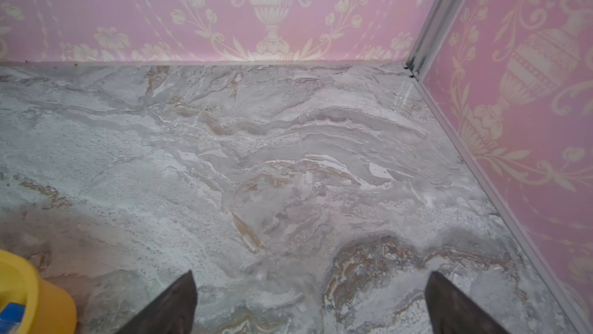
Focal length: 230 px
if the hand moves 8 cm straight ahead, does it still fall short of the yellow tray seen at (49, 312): nope
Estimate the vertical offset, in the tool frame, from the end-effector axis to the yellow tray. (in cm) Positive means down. 8.3
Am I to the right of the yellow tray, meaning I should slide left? yep
